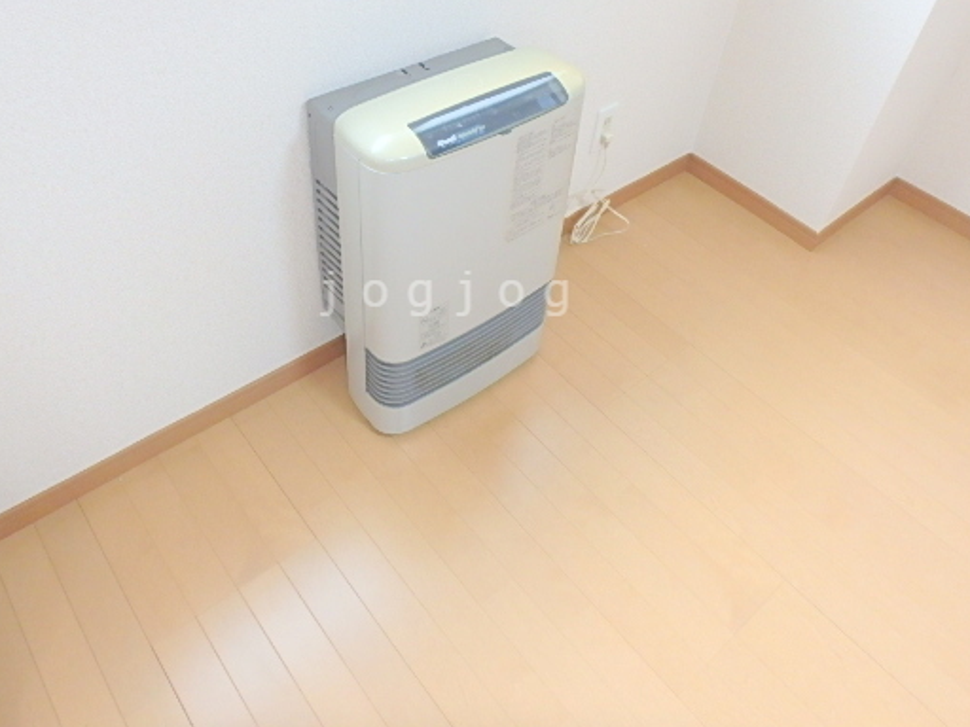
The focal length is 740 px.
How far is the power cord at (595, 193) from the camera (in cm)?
187.2
